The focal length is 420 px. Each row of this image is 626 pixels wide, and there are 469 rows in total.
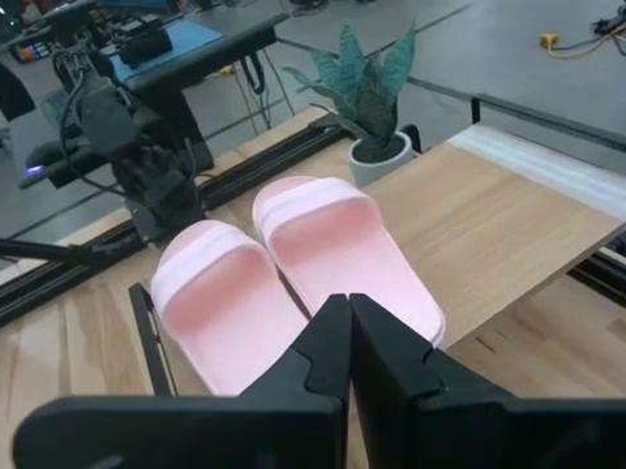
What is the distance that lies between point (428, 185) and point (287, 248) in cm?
17.3

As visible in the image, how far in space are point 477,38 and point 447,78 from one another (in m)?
0.600

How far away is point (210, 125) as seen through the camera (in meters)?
3.079

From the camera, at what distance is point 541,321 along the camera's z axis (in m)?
0.445

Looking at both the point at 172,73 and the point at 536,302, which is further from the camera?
the point at 172,73

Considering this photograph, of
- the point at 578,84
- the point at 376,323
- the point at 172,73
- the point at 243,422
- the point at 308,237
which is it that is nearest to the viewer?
the point at 243,422

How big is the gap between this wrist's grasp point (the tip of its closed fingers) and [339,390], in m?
0.049

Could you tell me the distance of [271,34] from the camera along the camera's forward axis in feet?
3.770

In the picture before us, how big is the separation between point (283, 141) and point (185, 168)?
305 mm

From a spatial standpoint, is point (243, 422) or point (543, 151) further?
point (543, 151)

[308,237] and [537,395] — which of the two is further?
[537,395]

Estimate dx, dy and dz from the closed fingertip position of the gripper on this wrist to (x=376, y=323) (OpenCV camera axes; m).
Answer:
(0.004, -0.001, -0.024)

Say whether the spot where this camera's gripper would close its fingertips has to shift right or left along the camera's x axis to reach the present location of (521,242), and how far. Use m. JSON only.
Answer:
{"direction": "right", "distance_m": 0.156}

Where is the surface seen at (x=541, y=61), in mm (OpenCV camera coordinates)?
(1377, -1041, 2566)

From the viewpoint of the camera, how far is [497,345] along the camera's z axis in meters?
0.437

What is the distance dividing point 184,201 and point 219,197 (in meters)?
0.192

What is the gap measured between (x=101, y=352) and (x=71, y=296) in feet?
0.541

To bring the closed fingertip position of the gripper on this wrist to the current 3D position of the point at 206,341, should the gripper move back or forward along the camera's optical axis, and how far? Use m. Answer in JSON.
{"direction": "forward", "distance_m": 0.199}

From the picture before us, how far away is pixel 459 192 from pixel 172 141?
87.5cm

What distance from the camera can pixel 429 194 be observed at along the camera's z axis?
1.354ft

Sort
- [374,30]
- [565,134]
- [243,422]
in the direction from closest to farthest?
[243,422] < [565,134] < [374,30]

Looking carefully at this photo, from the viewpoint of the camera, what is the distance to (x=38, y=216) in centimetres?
276.0

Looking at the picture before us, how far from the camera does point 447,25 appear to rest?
3.347 m

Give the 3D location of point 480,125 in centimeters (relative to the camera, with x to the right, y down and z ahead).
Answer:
(18.6, -12.1, 47.6)

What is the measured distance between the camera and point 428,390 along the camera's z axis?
0.060 metres

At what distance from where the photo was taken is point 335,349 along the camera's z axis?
0.240ft

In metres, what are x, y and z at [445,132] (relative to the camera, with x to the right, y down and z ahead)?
(0.701, -0.543, 2.266)
